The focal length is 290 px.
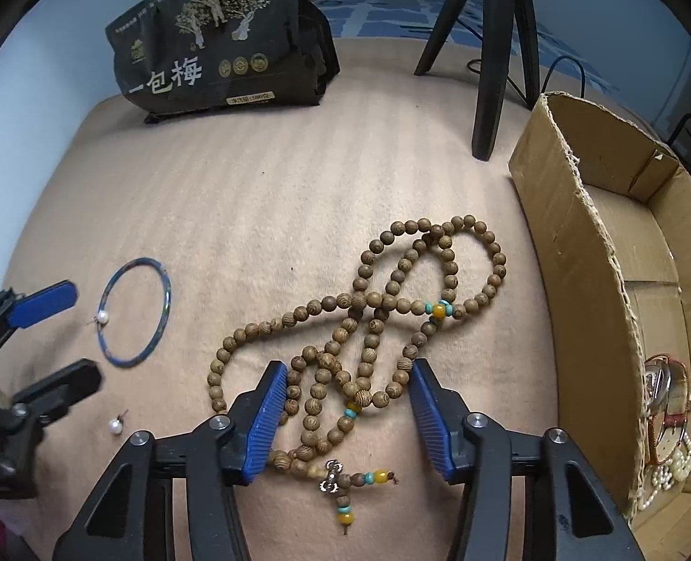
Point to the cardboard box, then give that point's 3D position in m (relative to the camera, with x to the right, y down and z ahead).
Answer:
(581, 264), at (0.086, -0.007, 0.077)

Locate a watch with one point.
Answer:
(669, 412)

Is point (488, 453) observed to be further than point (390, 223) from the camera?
No

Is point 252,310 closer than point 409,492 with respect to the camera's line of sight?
No

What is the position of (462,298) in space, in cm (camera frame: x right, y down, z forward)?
(5.3, 0.8, 12.1)

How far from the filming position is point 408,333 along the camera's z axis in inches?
4.60

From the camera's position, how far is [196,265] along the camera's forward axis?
14.2cm

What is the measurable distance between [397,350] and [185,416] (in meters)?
0.104

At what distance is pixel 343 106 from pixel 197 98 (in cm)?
14.1

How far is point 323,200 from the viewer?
151 millimetres

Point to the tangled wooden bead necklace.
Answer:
[377,319]

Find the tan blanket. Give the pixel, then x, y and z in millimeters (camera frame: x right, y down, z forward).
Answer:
(261, 208), at (-47, -41, 153)

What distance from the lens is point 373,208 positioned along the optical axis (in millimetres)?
146

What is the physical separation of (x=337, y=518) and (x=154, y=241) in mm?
185

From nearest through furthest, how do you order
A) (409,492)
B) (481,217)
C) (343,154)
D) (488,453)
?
(488,453)
(409,492)
(481,217)
(343,154)

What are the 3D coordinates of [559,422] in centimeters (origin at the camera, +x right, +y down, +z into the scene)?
(9.7, 6.3, 8.9)

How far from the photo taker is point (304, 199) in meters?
0.153

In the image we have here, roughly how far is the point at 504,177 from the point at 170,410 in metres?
0.231

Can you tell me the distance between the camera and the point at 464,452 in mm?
63

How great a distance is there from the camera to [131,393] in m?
0.115

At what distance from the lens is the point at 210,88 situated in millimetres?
190
